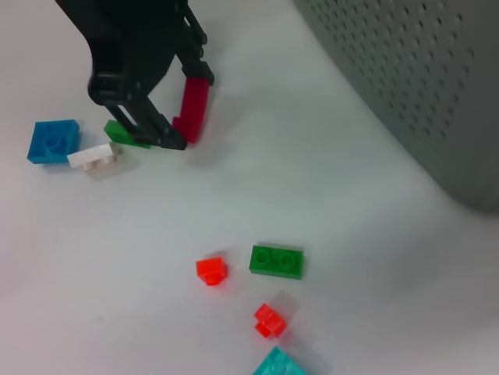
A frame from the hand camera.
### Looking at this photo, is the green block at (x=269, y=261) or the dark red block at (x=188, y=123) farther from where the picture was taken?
The dark red block

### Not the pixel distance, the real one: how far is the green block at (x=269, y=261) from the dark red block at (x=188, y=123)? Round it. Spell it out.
Five inches

